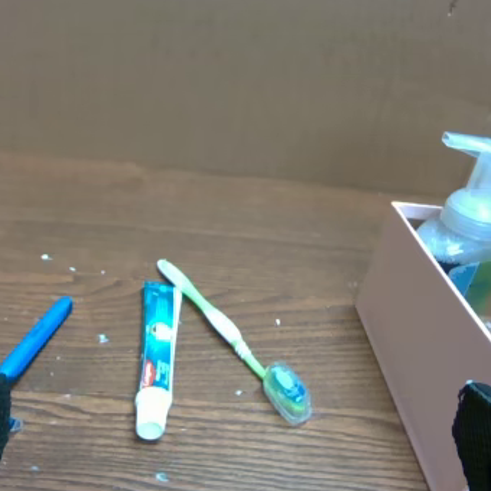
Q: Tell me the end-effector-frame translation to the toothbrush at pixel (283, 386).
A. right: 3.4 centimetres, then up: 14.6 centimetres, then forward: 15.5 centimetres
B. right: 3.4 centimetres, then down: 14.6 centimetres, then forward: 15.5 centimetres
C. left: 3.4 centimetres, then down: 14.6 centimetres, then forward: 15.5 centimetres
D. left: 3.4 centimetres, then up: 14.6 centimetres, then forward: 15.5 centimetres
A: B
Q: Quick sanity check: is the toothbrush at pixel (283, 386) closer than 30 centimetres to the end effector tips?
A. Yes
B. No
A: A
